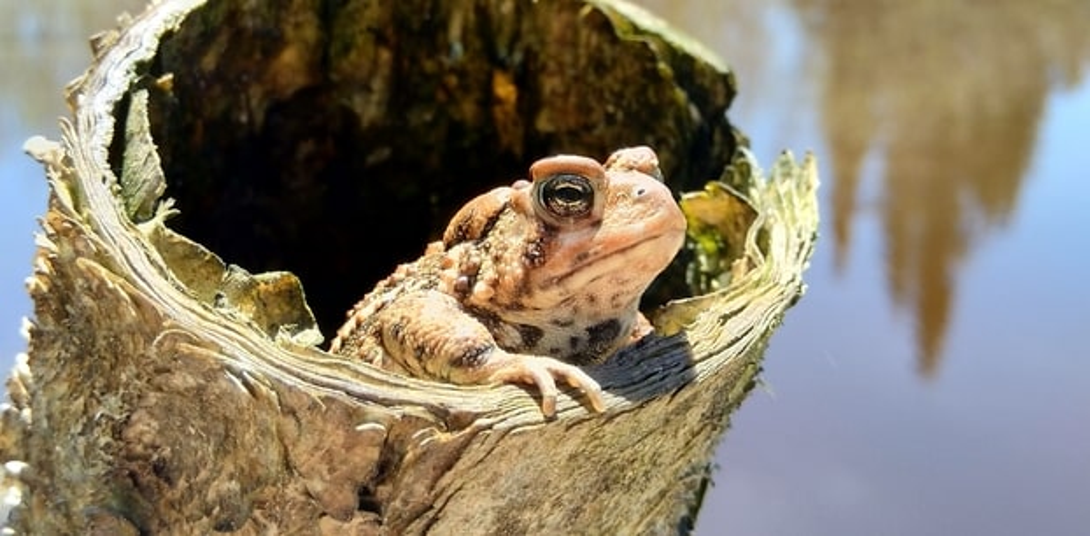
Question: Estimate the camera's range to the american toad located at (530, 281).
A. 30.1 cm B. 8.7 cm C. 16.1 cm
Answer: A

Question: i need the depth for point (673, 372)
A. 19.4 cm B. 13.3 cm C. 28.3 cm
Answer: C

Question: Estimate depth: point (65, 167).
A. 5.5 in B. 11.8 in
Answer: B

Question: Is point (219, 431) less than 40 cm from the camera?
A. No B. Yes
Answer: B

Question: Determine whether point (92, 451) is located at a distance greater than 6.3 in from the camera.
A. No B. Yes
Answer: B

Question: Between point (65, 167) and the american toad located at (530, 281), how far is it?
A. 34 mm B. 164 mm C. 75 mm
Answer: C

